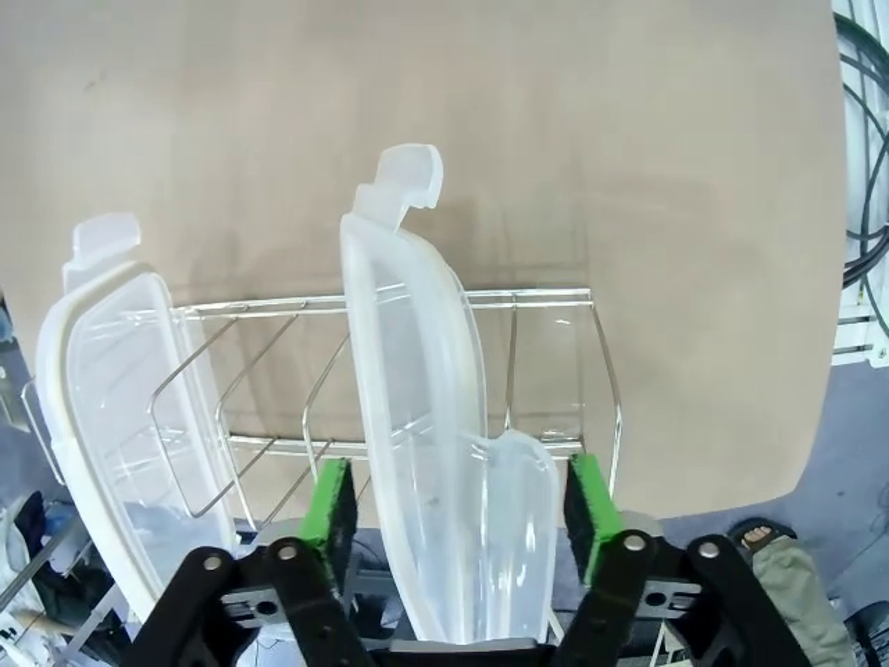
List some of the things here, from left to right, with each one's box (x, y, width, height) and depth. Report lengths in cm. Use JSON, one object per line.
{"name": "metal wire dish rack", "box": [132, 288, 490, 243], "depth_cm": 29.1}
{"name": "black cable", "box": [843, 85, 46, 204], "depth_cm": 31.6}

